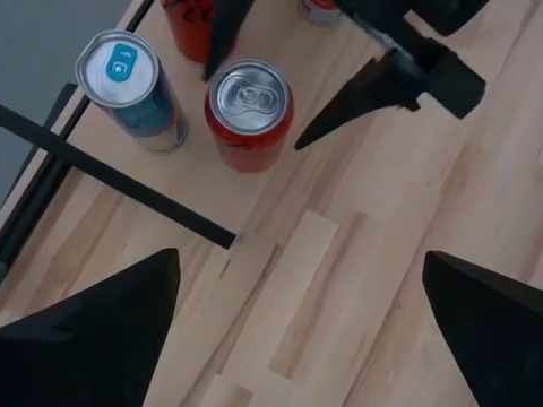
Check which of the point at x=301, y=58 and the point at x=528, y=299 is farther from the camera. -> point at x=301, y=58
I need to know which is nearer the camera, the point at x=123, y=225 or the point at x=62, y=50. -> point at x=123, y=225
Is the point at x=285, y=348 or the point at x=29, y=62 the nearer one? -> point at x=285, y=348
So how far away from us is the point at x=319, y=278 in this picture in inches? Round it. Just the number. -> 16
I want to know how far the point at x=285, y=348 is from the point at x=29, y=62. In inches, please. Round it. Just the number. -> 54
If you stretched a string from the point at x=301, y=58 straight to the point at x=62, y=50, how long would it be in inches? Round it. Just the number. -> 48
